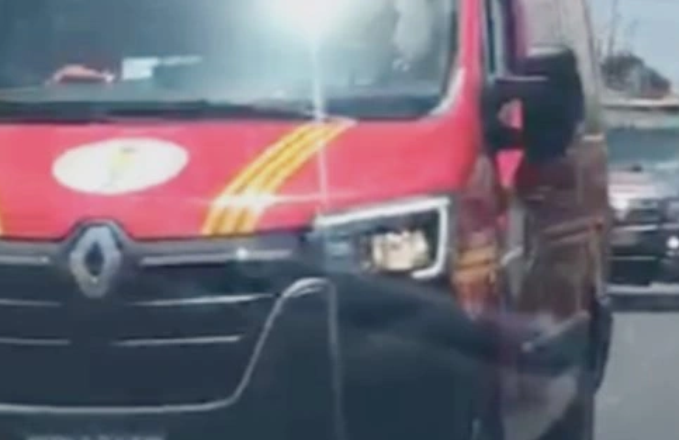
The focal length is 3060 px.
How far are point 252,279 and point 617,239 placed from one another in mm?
16523

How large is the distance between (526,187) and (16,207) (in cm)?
222

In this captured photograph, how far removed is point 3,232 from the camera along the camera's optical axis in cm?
952

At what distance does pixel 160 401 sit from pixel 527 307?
2076mm

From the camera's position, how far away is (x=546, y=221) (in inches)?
454

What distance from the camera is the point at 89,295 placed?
9379 millimetres

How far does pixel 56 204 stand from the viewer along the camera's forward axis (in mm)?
9547

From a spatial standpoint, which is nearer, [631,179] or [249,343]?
[249,343]

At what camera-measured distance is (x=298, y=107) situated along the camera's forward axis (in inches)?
399

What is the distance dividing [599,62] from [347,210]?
547cm

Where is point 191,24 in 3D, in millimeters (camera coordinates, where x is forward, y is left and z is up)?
(10513, 505, 670)

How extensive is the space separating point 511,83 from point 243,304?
1588 millimetres

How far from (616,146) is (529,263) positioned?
53.4 ft

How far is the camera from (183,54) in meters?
10.4

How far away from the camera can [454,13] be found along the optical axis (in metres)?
10.4

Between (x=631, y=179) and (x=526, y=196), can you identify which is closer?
(x=526, y=196)

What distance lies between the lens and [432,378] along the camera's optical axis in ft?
31.3

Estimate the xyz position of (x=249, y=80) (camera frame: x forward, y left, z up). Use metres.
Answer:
(10.29, 0.30, 0.47)

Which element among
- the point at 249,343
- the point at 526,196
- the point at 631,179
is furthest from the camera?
the point at 631,179

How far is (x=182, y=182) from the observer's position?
31.5 feet

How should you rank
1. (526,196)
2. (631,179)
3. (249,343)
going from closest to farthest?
(249,343)
(526,196)
(631,179)

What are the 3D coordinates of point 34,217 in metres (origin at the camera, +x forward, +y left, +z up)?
(9.52, 0.94, 0.01)
